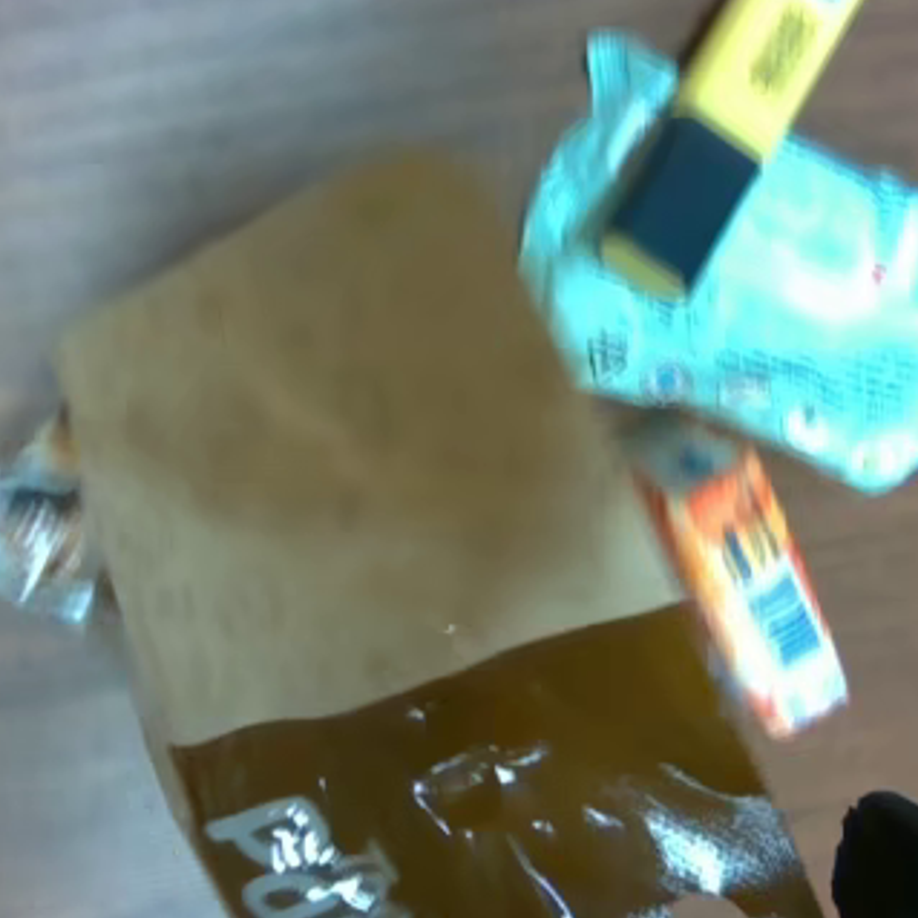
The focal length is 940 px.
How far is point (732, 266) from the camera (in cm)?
22.2
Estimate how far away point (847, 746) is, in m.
0.30
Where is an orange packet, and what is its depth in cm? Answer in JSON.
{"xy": [720, 516], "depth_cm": 20.8}
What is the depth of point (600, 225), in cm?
21.1
